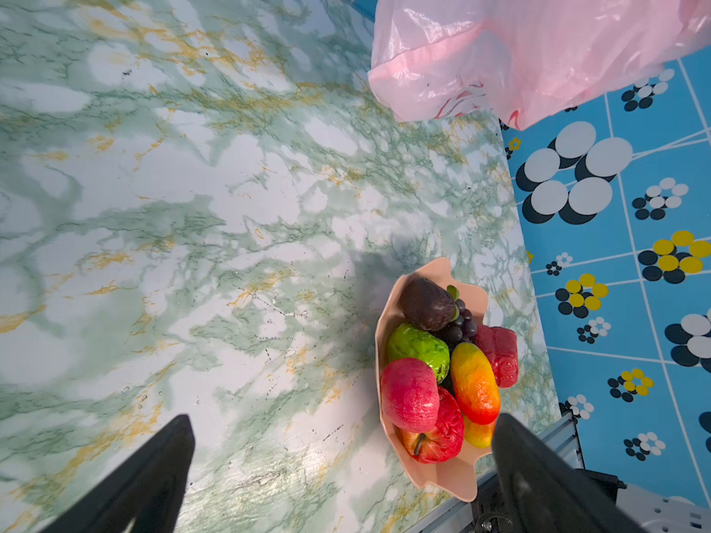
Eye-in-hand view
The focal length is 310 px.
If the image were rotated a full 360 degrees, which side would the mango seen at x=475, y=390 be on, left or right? right
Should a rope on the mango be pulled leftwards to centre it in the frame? yes
